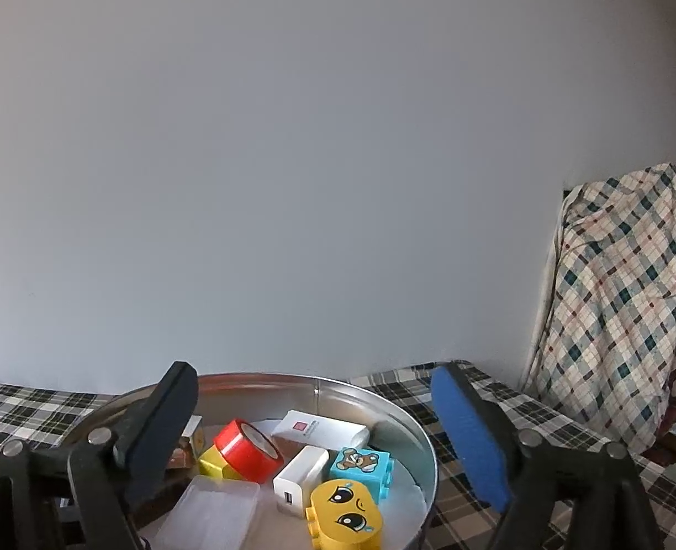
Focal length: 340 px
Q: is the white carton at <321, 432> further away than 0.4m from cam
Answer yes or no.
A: no
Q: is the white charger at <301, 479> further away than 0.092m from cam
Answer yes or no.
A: yes
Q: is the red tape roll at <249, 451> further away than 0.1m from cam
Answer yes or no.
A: yes
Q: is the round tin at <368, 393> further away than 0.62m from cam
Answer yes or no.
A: no
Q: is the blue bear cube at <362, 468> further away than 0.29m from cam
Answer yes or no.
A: no
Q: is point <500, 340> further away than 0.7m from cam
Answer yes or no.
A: no
